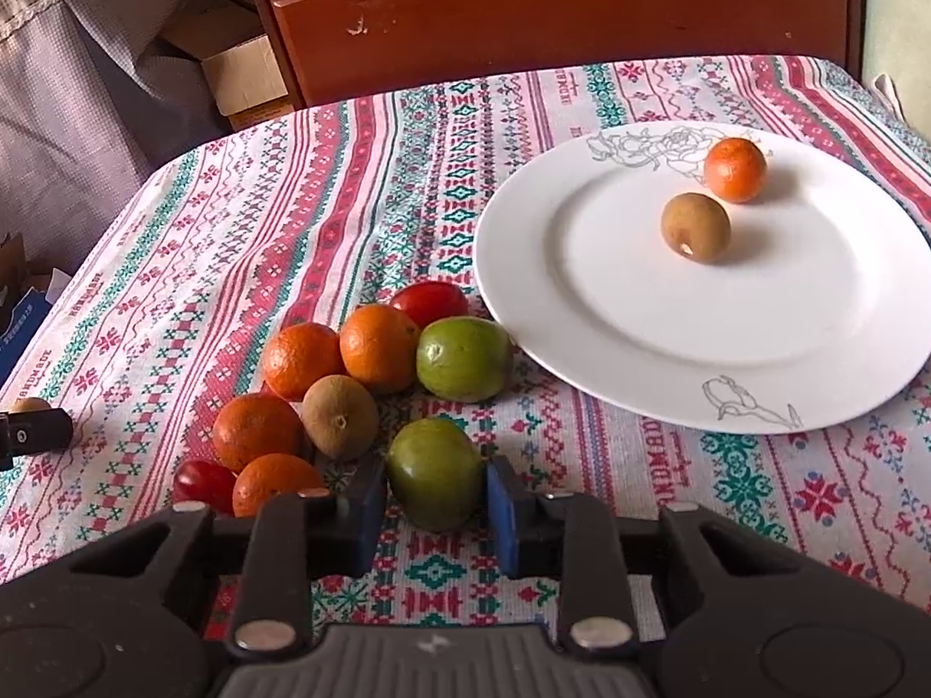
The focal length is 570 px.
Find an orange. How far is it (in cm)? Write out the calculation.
Location: (306, 352)
Opposite edges: (264, 382), (337, 336)
Size in the image = √((337 − 264)² + (382 − 336)²) = 86 px
True size ≈ 3.2 cm
Distance = focal length × true size ÷ size in the image = 570 × 3.2 ÷ 86 = 21.2 cm
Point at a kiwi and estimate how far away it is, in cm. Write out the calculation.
Location: (339, 414)
Opposite edges: (309, 438), (372, 396)
Size in the image = √((372 − 309)² + (438 − 396)²) = 76 px
True size ≈ 2.5 cm
Distance = focal length × true size ÷ size in the image = 570 × 2.5 ÷ 76 = 18.8 cm
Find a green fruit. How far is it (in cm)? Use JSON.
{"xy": [433, 463], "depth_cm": 13.8}
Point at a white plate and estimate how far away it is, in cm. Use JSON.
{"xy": [816, 318], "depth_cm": 17.8}
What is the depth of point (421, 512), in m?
0.142
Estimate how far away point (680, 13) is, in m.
0.323
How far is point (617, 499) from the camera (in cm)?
15.5
